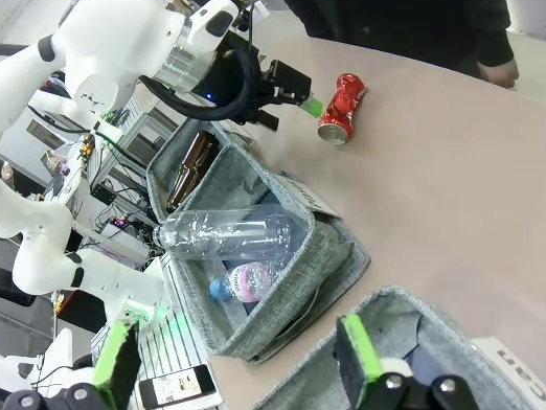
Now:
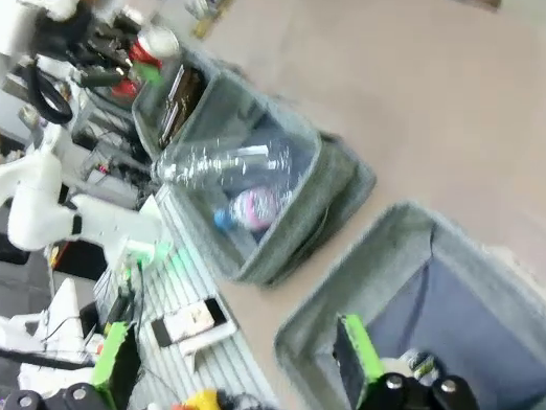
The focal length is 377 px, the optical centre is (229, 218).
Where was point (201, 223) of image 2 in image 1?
[195, 291]
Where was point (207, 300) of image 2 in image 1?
[198, 368]
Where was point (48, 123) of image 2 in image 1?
[70, 172]
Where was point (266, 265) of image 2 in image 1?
[252, 339]
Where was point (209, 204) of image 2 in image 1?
[207, 273]
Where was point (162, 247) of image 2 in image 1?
[161, 309]
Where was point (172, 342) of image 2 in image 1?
[157, 405]
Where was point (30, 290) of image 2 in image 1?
[32, 332]
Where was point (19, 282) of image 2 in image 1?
[22, 323]
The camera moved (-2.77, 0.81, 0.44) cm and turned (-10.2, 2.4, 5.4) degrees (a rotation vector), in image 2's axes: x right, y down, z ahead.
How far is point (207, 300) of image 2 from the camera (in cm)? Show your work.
In image 1: (198, 368)
Lens distortion: too large to triangulate
Depth by eye ≈ 77.6 cm
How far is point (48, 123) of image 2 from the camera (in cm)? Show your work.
In image 1: (70, 172)
Lens distortion: too large to triangulate
Depth by eye ≈ 250.1 cm
